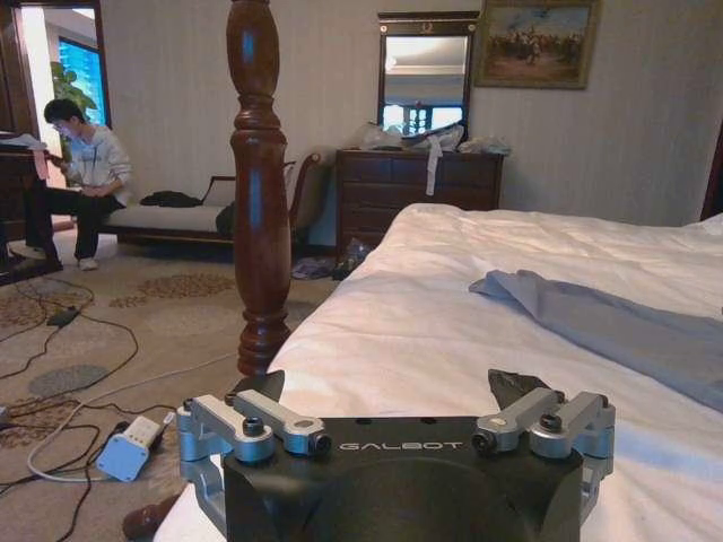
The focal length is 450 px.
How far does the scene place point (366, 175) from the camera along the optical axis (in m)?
3.20

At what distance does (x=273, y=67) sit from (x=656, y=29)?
3605 millimetres

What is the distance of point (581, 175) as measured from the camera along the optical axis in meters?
3.43

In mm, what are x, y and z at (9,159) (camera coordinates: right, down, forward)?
(-2130, -705, 2658)

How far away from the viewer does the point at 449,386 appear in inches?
12.73

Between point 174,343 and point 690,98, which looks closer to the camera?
point 174,343

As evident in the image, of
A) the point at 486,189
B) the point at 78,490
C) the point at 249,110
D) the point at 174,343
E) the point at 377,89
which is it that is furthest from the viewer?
the point at 377,89

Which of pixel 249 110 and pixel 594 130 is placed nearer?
pixel 249 110

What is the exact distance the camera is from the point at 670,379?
36.0 centimetres

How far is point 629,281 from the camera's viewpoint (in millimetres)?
690

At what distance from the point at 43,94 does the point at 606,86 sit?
494.6 centimetres

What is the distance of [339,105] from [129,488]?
3.15 m

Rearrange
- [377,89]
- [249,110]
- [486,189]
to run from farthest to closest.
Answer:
[377,89], [486,189], [249,110]

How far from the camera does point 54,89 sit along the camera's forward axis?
14.735ft

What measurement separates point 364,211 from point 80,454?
94.76 inches

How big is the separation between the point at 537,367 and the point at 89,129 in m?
3.67

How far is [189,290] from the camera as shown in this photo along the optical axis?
107.34 inches

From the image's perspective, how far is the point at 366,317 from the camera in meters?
0.47

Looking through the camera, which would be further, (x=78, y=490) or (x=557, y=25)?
(x=557, y=25)

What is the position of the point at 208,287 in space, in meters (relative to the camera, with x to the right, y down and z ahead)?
(-0.976, 0.066, 2.798)

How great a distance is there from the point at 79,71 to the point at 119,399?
4136 mm

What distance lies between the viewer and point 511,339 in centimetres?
42.6

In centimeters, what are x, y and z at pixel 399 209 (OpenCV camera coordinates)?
(25.7, -48.6, 321.6)
